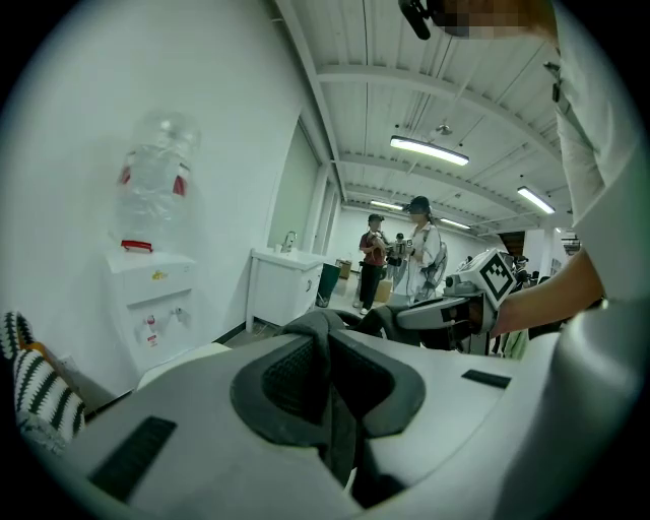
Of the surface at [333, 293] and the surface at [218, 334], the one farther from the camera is the surface at [333, 293].
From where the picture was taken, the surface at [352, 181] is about 4.08 m away.
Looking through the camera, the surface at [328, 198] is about 3.78 m away.
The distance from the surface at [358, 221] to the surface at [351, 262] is 1.30 m.
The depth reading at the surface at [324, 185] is 3.04 m.
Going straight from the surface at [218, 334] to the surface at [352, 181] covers 4.49 m.
